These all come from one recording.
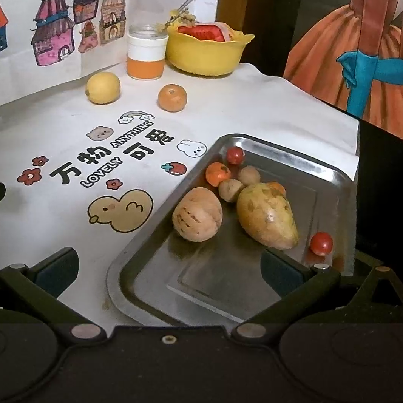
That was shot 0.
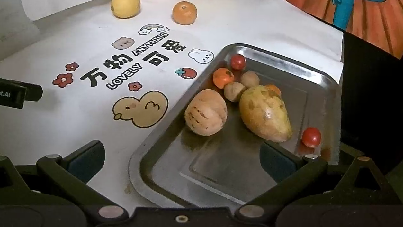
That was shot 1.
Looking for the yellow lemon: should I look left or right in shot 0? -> Left.
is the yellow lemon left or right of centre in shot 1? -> Left.
